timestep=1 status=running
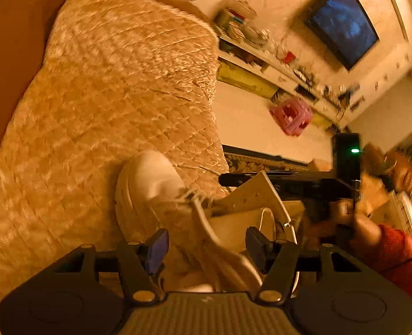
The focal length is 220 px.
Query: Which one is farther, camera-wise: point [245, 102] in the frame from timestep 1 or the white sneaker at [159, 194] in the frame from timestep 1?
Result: point [245, 102] in the frame from timestep 1
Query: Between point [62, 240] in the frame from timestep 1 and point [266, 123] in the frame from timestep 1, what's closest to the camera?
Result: point [62, 240] in the frame from timestep 1
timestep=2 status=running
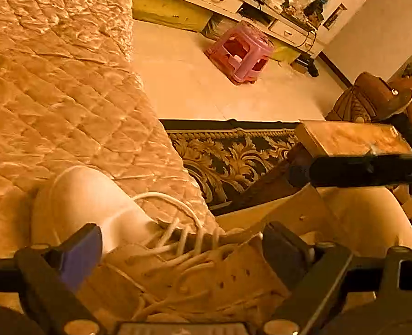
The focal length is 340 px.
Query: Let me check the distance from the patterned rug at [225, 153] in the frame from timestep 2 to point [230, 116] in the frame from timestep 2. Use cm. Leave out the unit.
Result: 31.1
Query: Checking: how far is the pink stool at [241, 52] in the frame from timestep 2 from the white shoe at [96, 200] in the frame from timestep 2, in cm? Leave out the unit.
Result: 172.4
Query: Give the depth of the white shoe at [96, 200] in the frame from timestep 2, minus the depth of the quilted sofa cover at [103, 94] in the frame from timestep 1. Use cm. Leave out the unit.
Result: -14.6
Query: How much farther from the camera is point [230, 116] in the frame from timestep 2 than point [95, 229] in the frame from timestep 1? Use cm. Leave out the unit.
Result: 131.5
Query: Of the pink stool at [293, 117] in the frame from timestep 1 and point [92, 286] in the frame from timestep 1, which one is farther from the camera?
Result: pink stool at [293, 117] in the frame from timestep 1
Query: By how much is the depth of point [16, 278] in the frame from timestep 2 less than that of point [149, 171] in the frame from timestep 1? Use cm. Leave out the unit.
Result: 22.3
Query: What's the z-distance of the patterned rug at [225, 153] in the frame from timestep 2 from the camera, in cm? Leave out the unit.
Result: 133.7
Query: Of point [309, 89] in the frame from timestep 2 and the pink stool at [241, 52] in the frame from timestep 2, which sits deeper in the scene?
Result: point [309, 89] in the frame from timestep 2
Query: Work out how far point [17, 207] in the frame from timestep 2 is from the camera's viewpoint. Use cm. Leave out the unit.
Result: 28.9
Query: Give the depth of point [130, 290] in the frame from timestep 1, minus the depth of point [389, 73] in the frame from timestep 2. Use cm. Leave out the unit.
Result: -360.6
